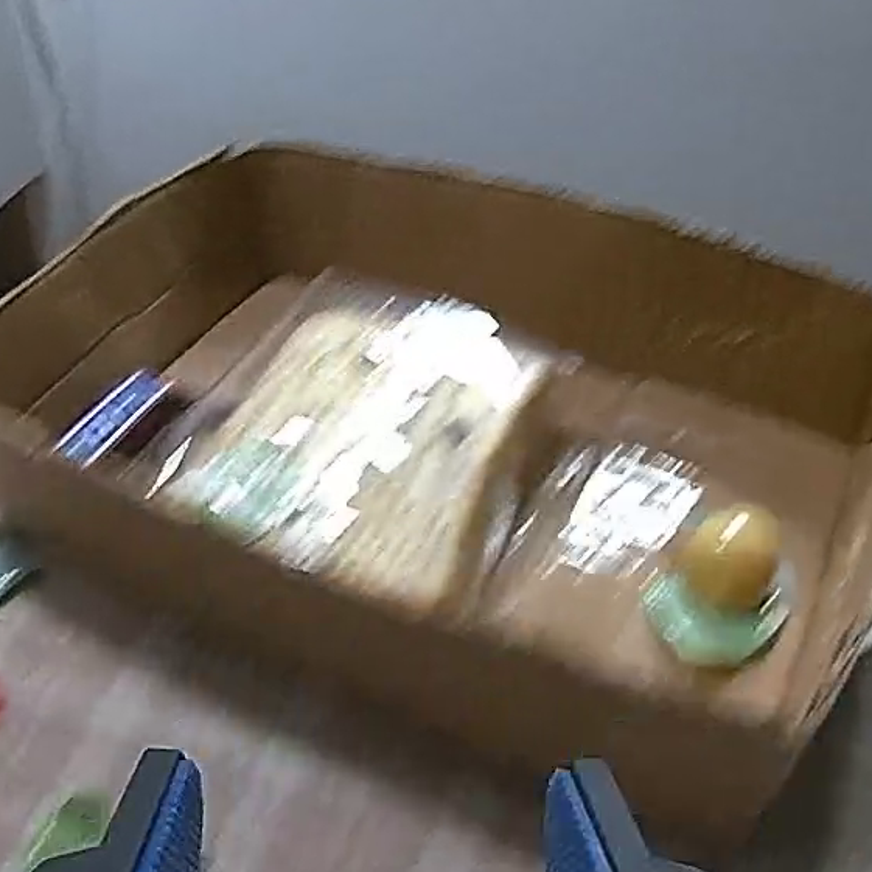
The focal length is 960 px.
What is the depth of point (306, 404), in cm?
26.4
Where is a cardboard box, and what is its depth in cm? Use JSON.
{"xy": [787, 370], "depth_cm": 28.8}
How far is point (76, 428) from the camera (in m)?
0.29
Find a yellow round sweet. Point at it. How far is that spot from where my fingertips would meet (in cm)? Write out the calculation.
Where the fingertips would meet: pixel (369, 801), depth ≈ 12.9 cm
Yellow round sweet: pixel (726, 560), depth ≈ 24.0 cm
Forward = object depth − fingertip depth = 24.0 − 12.9 = 11.1 cm
Right of the fingertips ≈ 9.5 cm
Down from the fingertips ≈ -3.0 cm
Distance = √(forward² + right² + down²) = √(11.1² + 9.5² + (-3.0)²) = 14.9 cm
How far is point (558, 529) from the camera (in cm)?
27.8
